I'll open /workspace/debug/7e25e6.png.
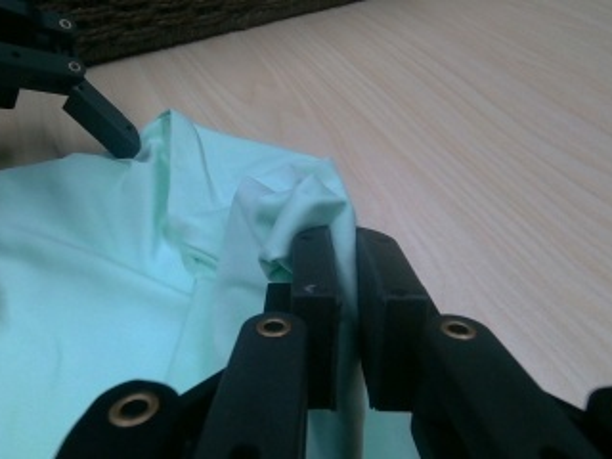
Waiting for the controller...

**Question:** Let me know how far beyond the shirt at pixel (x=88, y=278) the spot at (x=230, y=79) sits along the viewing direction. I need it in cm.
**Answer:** approx. 10.2 centimeters

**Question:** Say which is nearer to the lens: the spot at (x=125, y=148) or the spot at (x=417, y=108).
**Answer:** the spot at (x=125, y=148)

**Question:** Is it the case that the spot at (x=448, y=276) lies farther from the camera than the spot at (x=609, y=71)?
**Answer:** no

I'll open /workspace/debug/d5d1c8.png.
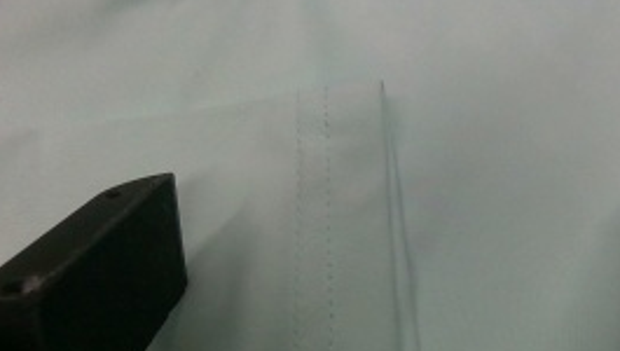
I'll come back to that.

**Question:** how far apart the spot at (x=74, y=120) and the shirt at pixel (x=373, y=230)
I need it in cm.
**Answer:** approx. 7.4 centimeters

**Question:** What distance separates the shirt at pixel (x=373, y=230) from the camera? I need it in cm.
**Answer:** approx. 10.1 centimeters

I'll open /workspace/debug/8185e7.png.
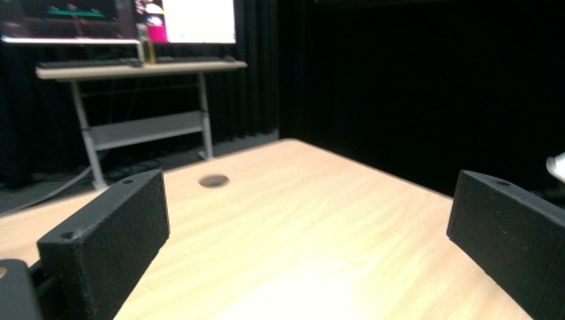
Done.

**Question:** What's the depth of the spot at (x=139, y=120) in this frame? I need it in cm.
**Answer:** approx. 190.9 centimeters

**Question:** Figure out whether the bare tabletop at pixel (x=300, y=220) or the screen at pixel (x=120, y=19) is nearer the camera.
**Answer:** the bare tabletop

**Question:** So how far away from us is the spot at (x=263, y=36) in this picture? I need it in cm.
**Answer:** approx. 253.7 centimeters

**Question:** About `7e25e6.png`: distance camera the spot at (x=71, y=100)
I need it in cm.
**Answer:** approx. 19.9 centimeters

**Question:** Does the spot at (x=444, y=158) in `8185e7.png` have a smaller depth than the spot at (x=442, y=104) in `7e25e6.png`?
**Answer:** no

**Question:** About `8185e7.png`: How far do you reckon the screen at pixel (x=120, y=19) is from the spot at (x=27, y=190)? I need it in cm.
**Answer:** approx. 122.0 centimeters

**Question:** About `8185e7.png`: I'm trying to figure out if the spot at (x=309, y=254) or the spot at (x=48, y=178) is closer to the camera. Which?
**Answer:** the spot at (x=309, y=254)

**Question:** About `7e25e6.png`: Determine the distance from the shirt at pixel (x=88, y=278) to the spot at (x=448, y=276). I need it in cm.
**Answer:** approx. 15.1 centimeters

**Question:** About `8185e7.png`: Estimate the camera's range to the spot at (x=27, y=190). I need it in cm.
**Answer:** approx. 181.4 centimeters

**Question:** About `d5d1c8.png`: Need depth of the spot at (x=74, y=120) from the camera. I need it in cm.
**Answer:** approx. 12.3 centimeters

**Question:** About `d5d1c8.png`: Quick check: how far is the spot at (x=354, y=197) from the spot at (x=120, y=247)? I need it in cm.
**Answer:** approx. 4.8 centimeters

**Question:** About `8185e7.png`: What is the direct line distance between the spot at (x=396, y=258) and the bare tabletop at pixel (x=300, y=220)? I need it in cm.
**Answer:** approx. 12.5 centimeters

